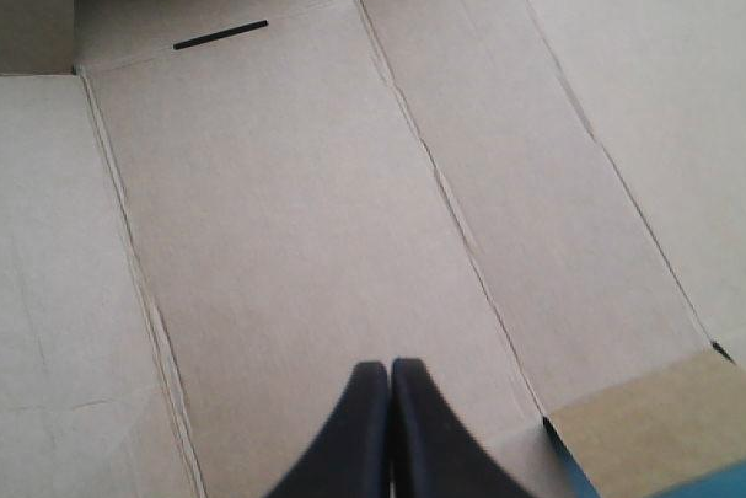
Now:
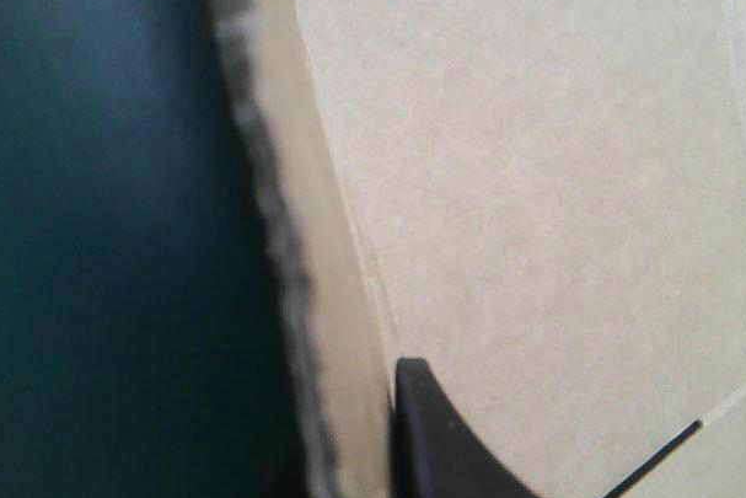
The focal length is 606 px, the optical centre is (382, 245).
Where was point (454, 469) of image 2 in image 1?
on the gripper
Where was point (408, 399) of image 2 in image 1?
on the gripper
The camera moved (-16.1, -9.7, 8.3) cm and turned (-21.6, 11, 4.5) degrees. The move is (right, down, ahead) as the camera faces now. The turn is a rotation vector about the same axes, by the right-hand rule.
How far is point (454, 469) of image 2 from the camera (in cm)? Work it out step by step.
Match in image 1: it moves with the camera, so can't triangulate
Depth: about 7.9 cm
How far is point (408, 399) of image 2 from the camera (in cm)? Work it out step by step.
Match in image 1: it moves with the camera, so can't triangulate
Depth: about 9.8 cm
